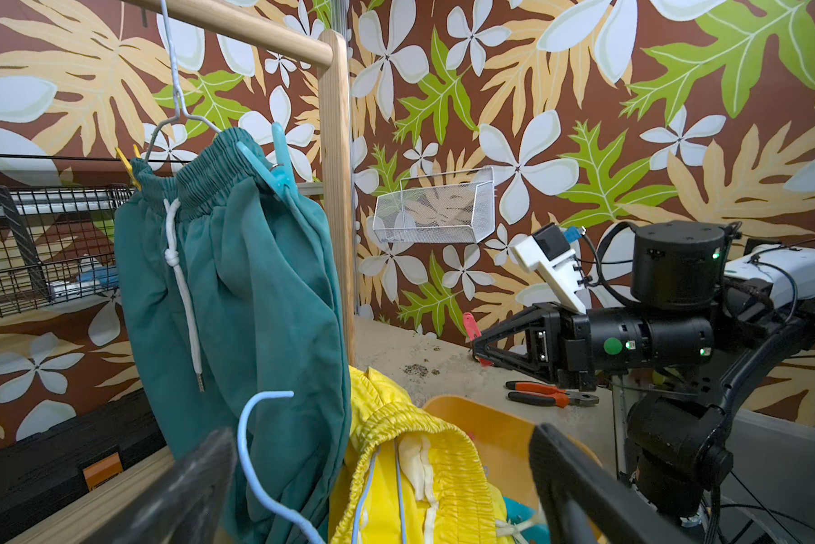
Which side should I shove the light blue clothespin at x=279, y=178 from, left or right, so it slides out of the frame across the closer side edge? right
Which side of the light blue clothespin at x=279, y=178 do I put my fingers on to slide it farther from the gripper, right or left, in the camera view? right
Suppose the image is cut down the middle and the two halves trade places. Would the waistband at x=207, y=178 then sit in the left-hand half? no
